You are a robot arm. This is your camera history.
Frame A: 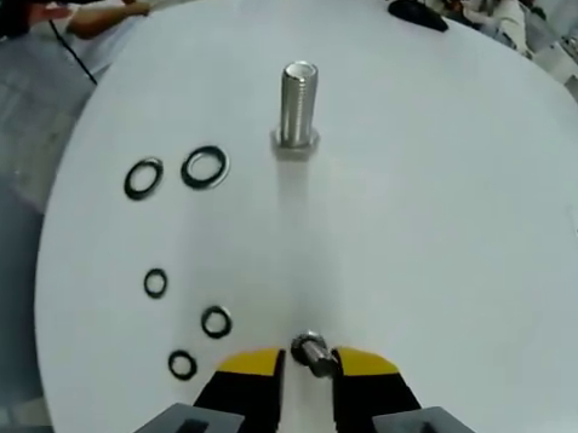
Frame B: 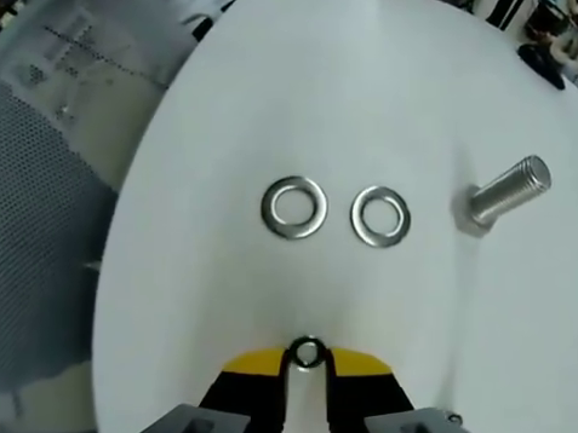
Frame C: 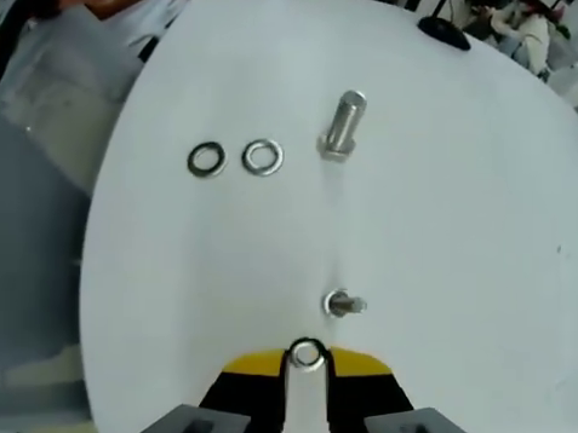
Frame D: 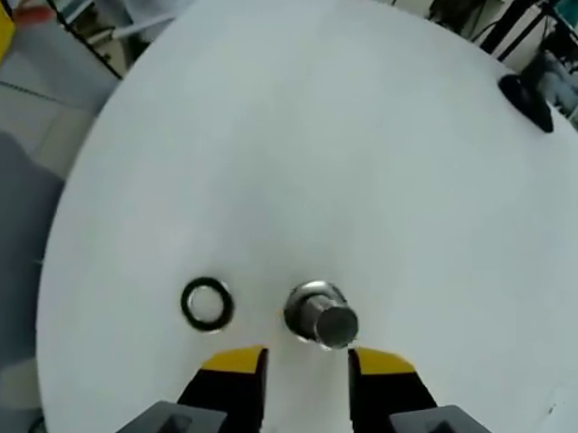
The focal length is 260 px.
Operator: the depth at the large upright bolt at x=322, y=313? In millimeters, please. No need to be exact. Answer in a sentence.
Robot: I'd estimate 87 mm.
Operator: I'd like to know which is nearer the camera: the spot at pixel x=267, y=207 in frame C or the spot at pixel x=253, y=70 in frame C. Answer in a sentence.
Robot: The closer one is the spot at pixel x=267, y=207 in frame C.
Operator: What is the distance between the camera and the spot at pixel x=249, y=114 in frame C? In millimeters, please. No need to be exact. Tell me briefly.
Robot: Depth: 230 mm.
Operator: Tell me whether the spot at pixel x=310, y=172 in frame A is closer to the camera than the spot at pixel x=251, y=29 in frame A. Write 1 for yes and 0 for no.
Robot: 1
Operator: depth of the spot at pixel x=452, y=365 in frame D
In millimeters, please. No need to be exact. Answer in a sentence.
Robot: I'd say 138 mm.
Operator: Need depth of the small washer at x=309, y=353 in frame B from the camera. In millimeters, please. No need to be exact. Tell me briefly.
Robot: 114 mm or so.
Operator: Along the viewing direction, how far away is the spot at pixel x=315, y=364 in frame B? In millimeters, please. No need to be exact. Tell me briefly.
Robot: 112 mm.
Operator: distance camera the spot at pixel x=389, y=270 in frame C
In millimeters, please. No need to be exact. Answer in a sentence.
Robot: It's about 192 mm away.
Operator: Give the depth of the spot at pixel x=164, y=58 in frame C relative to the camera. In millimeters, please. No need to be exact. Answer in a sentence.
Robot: The spot at pixel x=164, y=58 in frame C sits about 259 mm away.
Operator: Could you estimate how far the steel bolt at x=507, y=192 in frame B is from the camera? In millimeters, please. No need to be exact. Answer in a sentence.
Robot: That's 92 mm.
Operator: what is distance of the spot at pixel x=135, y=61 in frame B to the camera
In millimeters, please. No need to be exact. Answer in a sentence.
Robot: The depth is 170 mm.
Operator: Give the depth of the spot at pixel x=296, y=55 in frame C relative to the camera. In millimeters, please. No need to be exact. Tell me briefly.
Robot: Close to 263 mm.
